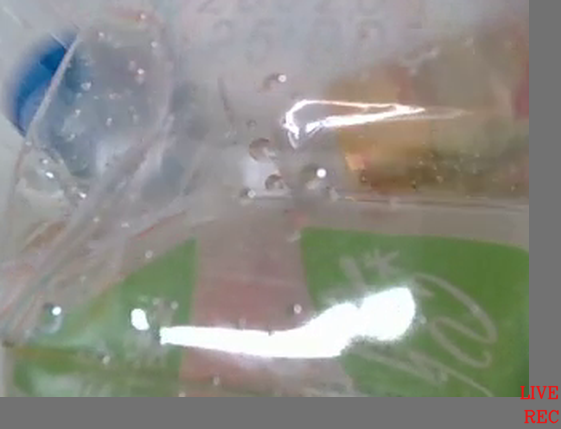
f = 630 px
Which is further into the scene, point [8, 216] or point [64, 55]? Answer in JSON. {"answer": "point [8, 216]"}
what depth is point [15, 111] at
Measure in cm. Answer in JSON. {"answer_cm": 31.4}
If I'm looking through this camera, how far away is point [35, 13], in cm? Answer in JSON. {"answer_cm": 41.9}
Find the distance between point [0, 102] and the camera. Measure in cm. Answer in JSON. {"answer_cm": 40.1}
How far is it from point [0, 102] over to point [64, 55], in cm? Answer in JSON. {"answer_cm": 11.3}
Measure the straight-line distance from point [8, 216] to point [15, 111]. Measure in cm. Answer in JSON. {"answer_cm": 7.2}
